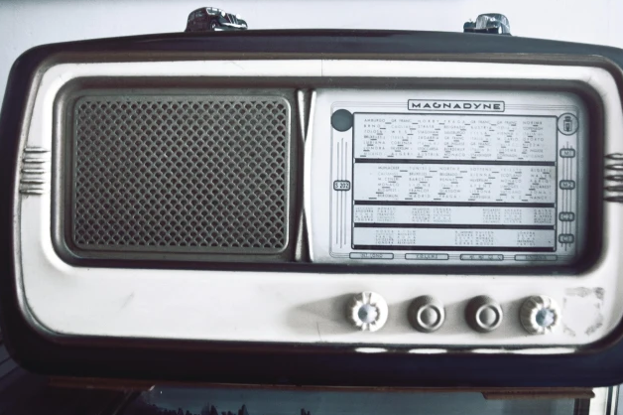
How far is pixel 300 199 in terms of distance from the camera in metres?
0.48

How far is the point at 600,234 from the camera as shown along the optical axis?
1.52ft

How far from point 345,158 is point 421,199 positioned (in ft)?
0.27

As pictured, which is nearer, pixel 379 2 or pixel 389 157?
pixel 389 157

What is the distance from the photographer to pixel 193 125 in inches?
19.4

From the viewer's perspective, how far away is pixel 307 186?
49cm

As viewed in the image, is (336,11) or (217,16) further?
(336,11)

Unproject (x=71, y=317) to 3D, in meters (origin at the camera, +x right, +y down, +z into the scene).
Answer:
(-0.23, 0.10, 0.48)

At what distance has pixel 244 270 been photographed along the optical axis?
0.47 meters

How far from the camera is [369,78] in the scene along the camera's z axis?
481 mm

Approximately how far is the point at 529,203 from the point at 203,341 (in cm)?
34

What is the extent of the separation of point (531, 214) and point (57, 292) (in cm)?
46

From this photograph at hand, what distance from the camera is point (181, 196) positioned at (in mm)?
490

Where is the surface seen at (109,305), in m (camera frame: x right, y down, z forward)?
(-0.19, 0.09, 0.47)

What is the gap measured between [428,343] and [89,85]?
0.41 metres

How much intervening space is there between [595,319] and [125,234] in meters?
0.45

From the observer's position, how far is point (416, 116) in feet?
1.60

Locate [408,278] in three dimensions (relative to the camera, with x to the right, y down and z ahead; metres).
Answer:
(0.09, 0.07, 0.47)

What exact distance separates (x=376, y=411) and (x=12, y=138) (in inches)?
17.9

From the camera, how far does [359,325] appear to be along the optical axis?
45cm
